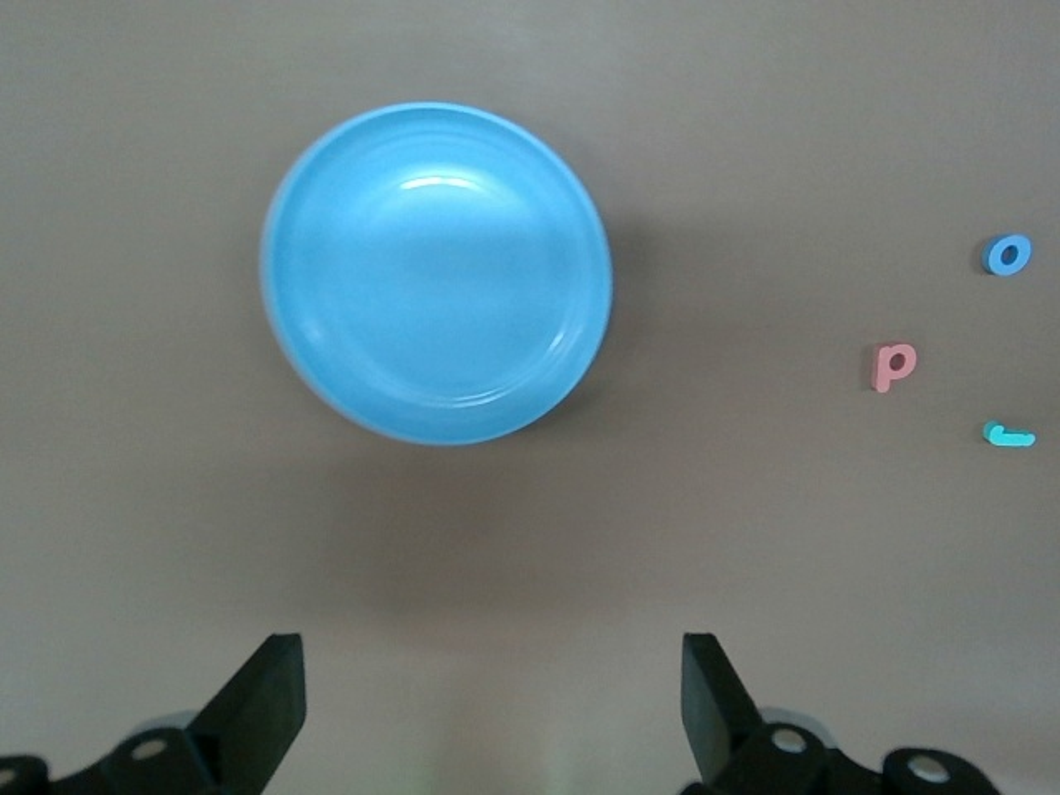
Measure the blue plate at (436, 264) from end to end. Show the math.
Actual span ~ 19.7 cm
Opposite edges: (262, 273), (610, 273)
Span in pixels = 610 - 262 = 348 px
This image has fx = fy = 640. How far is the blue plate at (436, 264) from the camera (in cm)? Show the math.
Distance = focal length * actual span / span in pixels = 640 * 19.7 / 348 = 36.2 cm
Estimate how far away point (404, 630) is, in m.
0.488
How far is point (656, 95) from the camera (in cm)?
35.3
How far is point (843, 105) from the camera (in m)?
0.357
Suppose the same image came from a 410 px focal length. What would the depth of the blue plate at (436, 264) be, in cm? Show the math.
Distance = focal length * actual span / span in pixels = 410 * 19.7 / 348 = 23.2 cm
